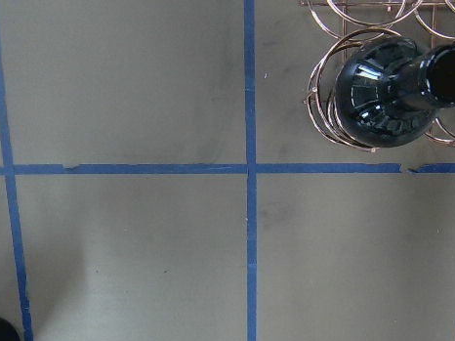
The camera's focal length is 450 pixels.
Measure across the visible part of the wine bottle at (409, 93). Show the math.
Physical size ≈ 6.6 cm
Edge pixels: (369, 42), (432, 121)
Size in pixels = √((432 - 369)² + (121 - 42)²) = 101 px
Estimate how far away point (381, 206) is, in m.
0.476
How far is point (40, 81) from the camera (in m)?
0.438
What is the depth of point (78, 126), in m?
0.448
